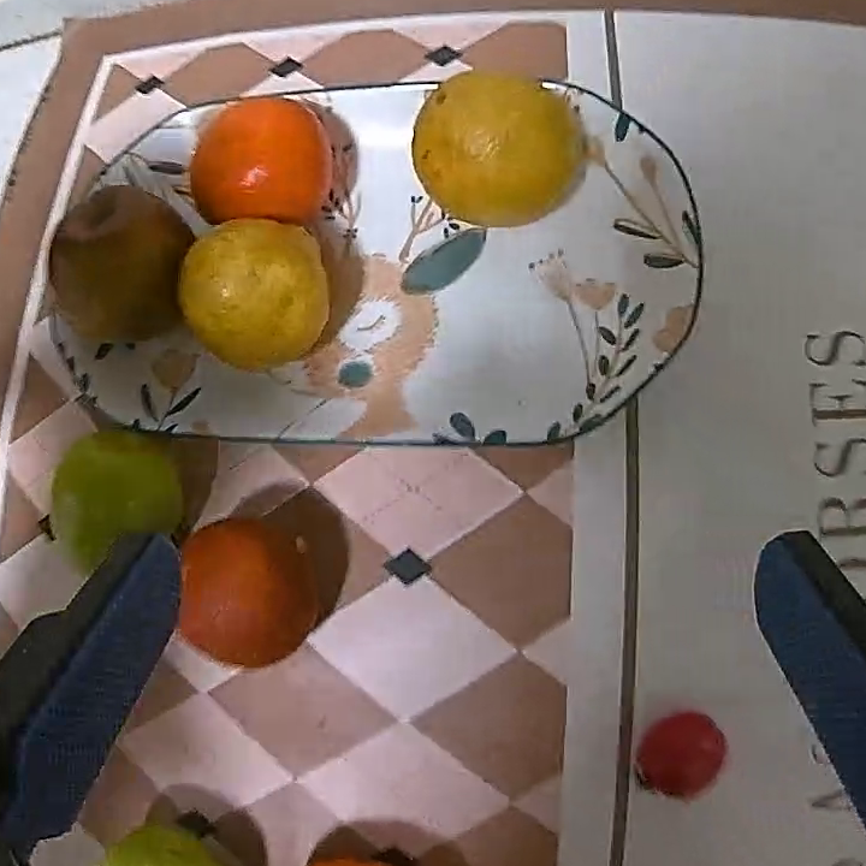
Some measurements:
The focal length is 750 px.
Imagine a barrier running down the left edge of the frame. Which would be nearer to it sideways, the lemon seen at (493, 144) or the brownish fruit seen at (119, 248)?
the brownish fruit
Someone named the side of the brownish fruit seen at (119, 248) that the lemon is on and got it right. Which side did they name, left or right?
right
